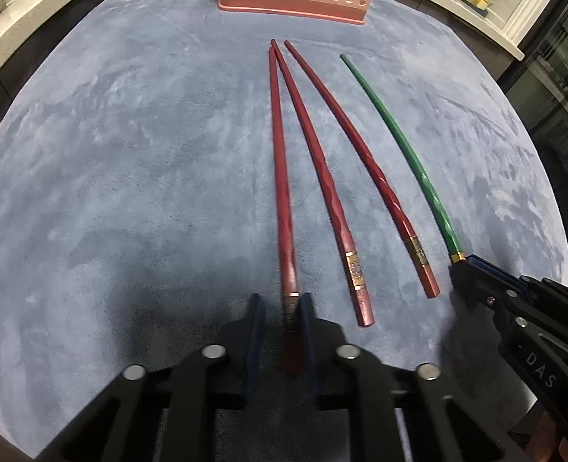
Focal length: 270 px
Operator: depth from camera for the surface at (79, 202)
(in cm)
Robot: 12.2
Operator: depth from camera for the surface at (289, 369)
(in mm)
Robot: 115
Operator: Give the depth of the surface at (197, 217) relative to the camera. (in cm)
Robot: 13.3
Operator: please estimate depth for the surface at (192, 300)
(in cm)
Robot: 11.9
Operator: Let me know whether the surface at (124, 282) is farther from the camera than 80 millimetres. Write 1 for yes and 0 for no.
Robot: 1
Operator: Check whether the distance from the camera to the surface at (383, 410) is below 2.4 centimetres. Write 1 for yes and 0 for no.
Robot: 0
